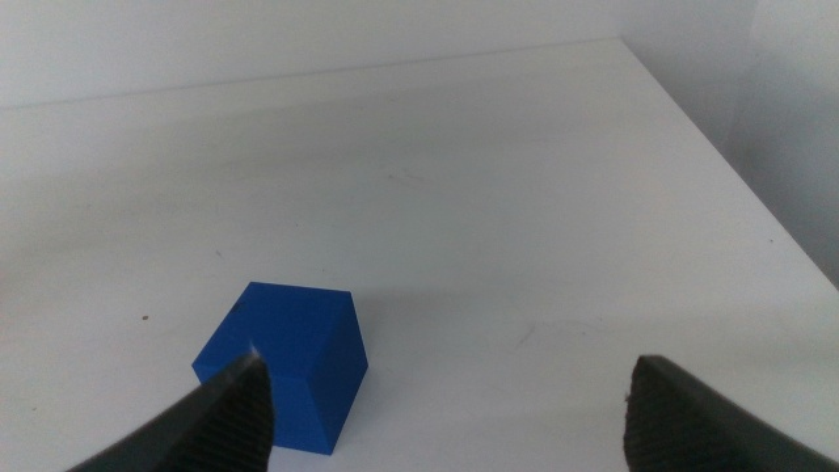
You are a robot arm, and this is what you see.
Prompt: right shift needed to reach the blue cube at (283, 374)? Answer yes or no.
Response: no

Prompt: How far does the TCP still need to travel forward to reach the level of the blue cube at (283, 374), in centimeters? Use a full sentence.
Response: For the fingertips to be even with the blue cube at (283, 374), the arm must advance 9.0cm.

